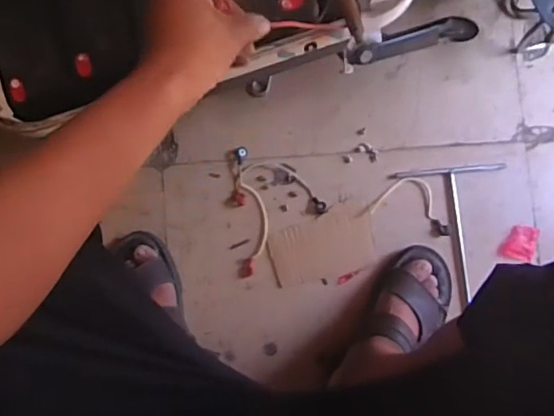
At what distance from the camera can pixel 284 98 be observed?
2.852 feet

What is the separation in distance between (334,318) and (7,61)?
57.0 cm

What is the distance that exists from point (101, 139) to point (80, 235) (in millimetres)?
67

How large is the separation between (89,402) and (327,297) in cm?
47.5

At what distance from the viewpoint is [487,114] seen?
2.979 ft

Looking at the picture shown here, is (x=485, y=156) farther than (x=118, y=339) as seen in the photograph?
Yes

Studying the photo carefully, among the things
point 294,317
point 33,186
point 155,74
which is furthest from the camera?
point 294,317

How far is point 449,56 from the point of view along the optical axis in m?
0.917

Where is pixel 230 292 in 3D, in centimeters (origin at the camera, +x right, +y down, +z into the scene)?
(-7.3, 13.4, 82.7)

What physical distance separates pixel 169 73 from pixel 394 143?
1.806 feet

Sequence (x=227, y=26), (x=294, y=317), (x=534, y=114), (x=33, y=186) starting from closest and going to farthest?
(x=33, y=186)
(x=227, y=26)
(x=294, y=317)
(x=534, y=114)

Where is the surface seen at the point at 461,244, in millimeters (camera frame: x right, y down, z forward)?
(295, 59, 862)

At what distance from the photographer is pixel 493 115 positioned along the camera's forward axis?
0.907 meters

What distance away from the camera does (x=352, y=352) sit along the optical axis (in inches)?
29.41

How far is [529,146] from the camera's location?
90.4 cm

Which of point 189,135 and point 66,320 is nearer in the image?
point 66,320

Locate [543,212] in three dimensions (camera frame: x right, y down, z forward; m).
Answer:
(0.433, 0.008, 0.883)

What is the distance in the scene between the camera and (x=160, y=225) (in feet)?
2.711

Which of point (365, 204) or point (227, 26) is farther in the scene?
point (365, 204)

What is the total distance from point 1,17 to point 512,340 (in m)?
0.588

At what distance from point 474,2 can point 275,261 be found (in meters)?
0.536

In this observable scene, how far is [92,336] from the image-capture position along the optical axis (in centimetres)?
42.3

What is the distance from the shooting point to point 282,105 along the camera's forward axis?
0.868m
